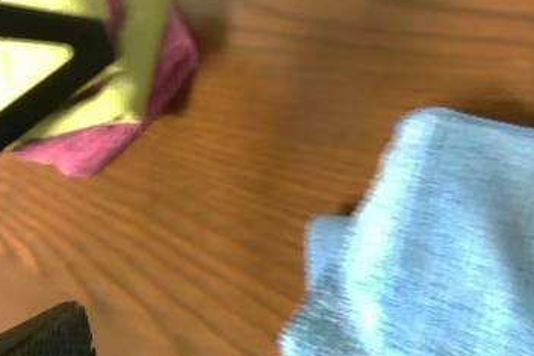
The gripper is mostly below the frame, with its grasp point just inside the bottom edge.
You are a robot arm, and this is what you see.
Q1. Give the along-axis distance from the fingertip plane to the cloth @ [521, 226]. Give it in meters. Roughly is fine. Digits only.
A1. 0.08

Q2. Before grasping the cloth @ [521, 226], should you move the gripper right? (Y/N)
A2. Y

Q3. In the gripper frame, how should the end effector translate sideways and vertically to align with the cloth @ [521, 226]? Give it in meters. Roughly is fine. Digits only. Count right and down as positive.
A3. 0.07, 0.02

